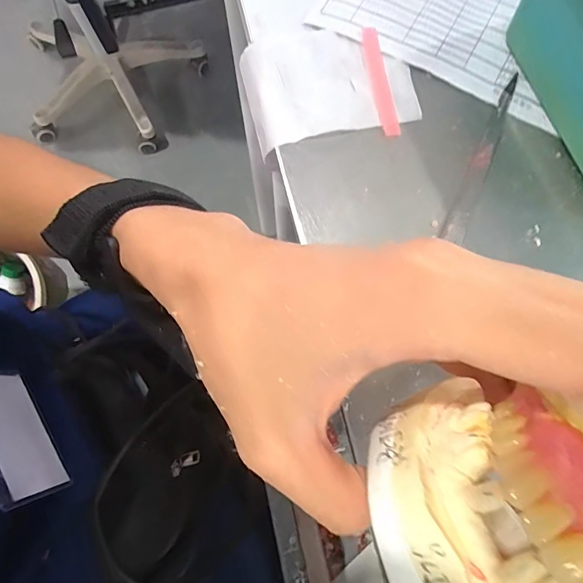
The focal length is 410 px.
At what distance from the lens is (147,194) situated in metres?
0.17

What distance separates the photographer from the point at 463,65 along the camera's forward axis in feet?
0.83

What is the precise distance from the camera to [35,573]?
1.029ft

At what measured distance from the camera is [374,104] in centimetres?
24.6

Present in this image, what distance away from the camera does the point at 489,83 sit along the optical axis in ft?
0.82

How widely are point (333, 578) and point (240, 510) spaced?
11.7 centimetres

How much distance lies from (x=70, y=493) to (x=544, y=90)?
1.497 feet

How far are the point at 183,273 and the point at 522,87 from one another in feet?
0.77

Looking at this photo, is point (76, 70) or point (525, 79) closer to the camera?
point (525, 79)

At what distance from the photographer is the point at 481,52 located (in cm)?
25.5

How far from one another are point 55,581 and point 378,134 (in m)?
0.41

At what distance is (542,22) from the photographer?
230mm

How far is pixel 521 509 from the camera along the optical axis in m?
0.09

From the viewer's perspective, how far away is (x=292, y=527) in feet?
0.91

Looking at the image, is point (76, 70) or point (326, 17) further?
point (76, 70)

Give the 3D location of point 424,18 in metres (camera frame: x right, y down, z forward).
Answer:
(0.084, -0.173, 0.261)

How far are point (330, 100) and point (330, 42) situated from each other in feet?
0.14

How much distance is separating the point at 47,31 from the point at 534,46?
1461mm

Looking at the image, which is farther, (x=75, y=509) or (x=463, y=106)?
(x=75, y=509)

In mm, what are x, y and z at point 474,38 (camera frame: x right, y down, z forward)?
(114, -158, 258)

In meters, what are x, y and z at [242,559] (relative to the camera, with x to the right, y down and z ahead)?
(-0.048, 0.261, 0.402)

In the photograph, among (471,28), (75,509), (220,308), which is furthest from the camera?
(75,509)

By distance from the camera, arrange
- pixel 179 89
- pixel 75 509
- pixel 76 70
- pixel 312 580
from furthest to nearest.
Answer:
pixel 179 89 → pixel 76 70 → pixel 75 509 → pixel 312 580
